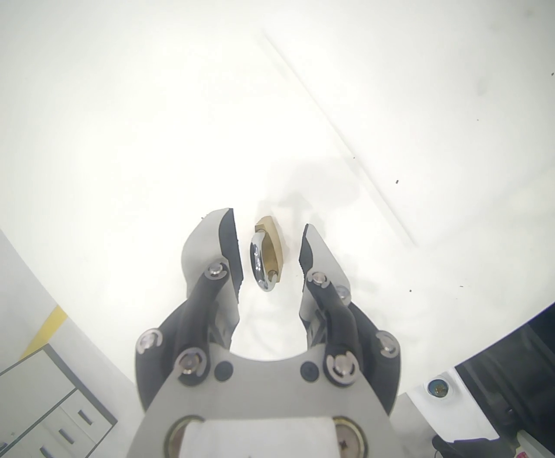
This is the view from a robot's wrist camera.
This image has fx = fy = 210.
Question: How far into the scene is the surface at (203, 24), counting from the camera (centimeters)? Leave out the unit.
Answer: 14.7

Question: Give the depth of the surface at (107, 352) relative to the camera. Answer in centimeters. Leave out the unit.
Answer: 24.2

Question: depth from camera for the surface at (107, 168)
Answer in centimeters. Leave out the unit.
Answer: 18.7

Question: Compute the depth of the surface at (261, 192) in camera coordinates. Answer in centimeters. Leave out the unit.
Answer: 16.9

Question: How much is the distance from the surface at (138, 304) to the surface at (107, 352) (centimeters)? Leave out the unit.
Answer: 9.7

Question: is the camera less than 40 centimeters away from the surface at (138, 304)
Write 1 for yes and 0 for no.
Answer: 1

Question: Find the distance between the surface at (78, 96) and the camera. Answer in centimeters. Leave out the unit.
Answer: 17.6

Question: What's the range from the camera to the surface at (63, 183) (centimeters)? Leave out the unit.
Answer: 19.9

